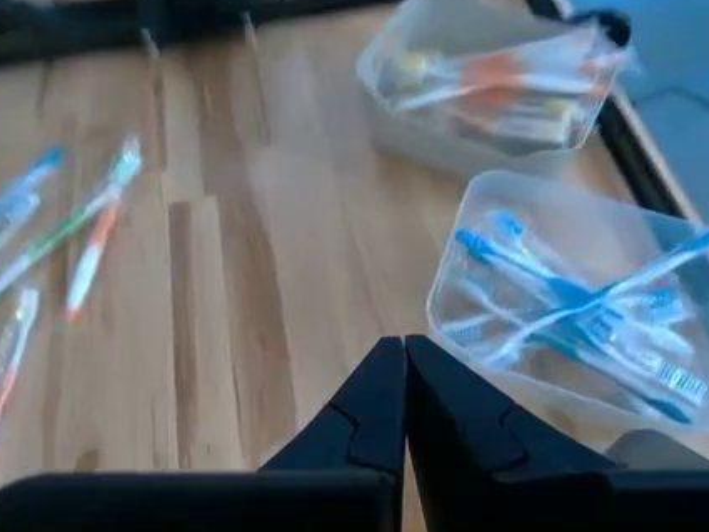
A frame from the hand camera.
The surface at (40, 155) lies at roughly 0.520 metres from the camera.
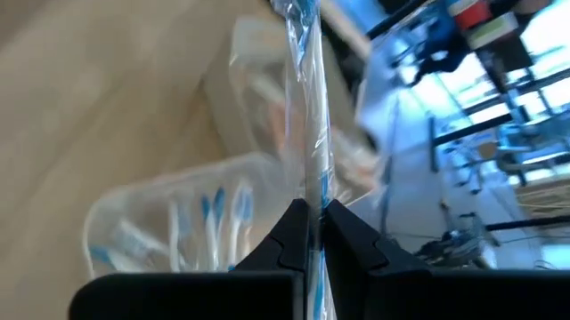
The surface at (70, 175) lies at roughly 0.206 metres from the camera.
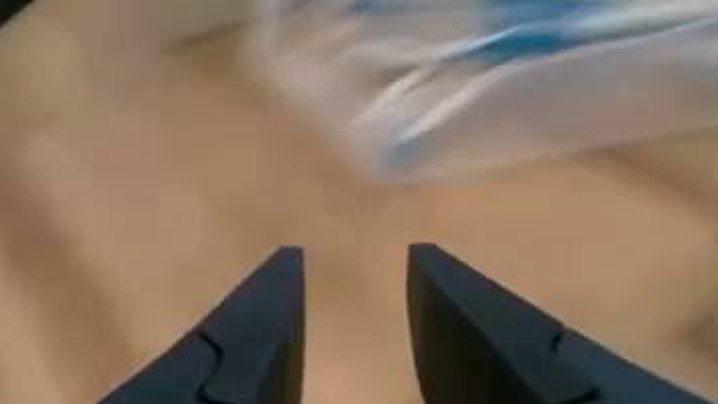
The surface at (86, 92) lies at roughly 0.411 metres from the camera.
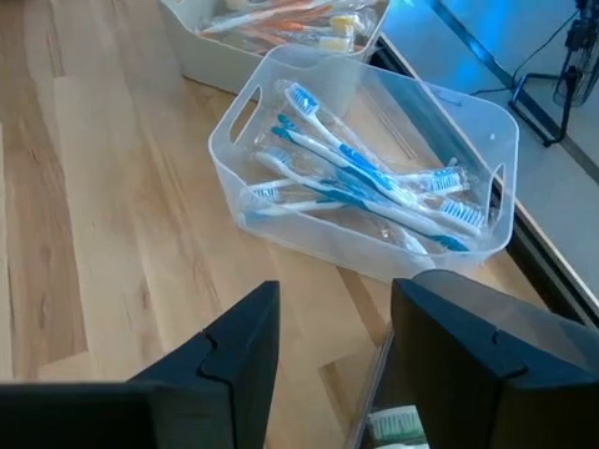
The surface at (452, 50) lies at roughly 1.955 metres from the camera.
